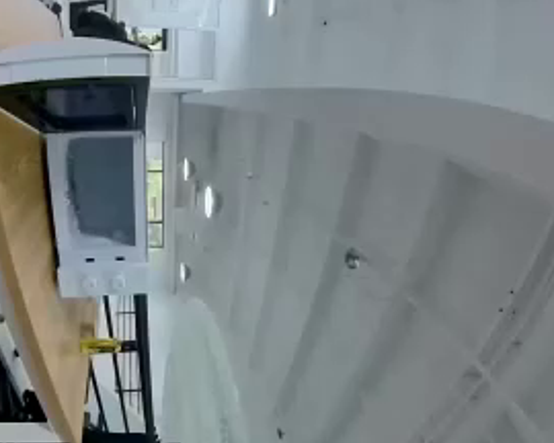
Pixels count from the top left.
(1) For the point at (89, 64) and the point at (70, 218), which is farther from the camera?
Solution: The point at (70, 218).
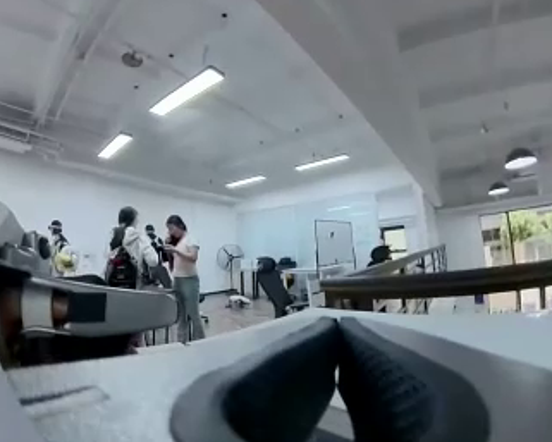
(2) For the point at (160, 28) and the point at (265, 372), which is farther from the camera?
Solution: The point at (160, 28).
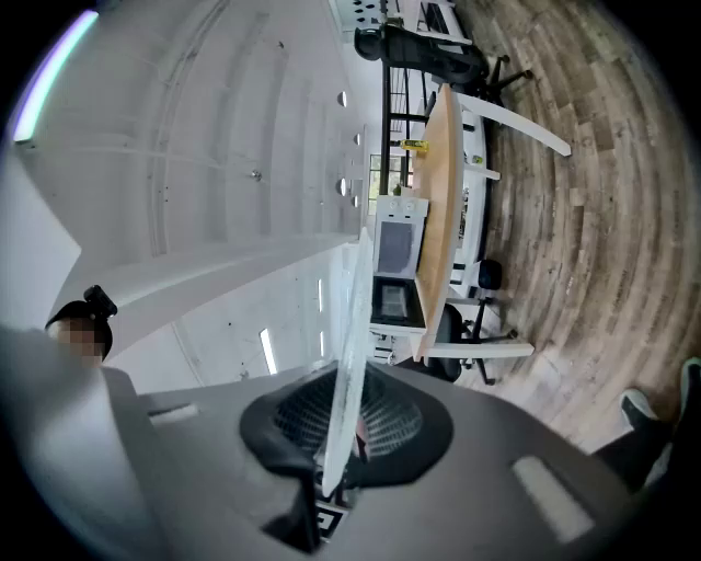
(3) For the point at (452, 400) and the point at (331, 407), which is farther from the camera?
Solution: The point at (331, 407).
